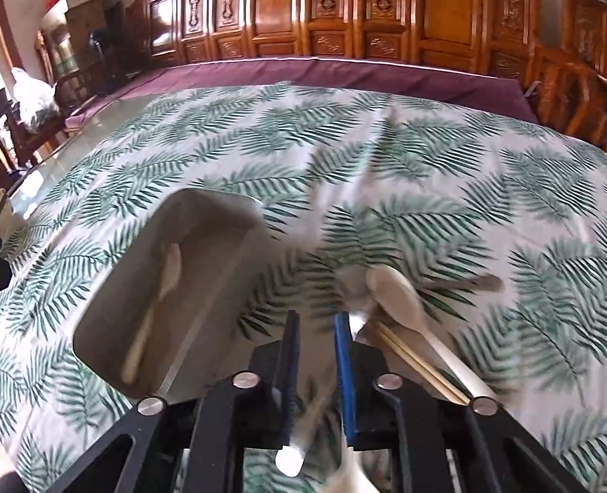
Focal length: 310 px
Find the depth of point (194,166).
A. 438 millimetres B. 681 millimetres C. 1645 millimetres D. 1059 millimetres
A
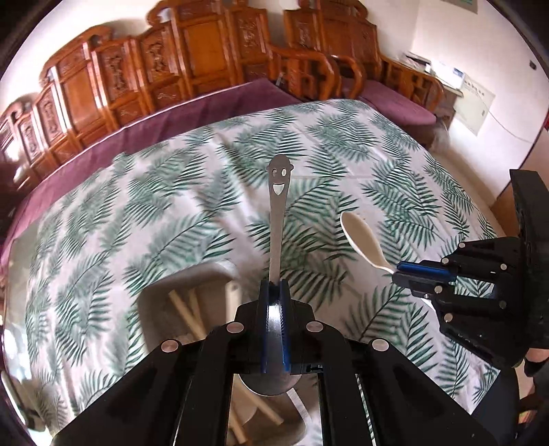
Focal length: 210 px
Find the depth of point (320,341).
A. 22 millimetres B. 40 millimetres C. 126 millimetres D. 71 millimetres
D
